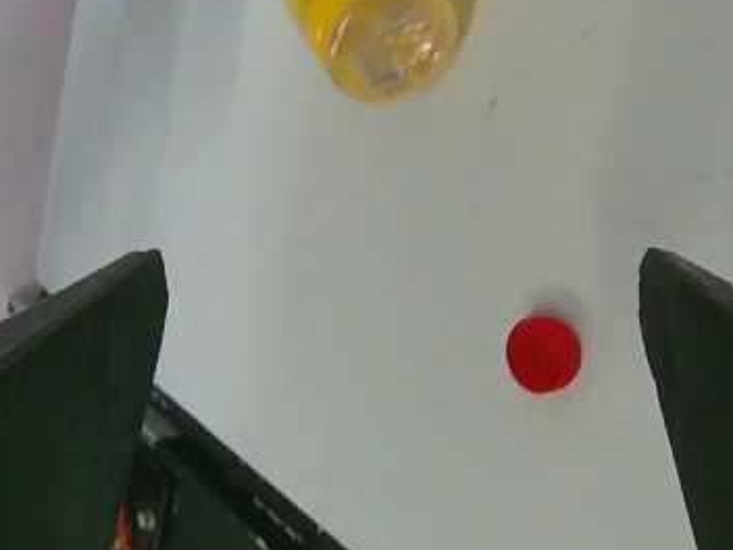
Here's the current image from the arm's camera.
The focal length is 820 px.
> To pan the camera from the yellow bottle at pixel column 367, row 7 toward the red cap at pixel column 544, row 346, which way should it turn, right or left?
right
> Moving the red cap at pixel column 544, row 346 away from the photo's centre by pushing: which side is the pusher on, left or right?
left
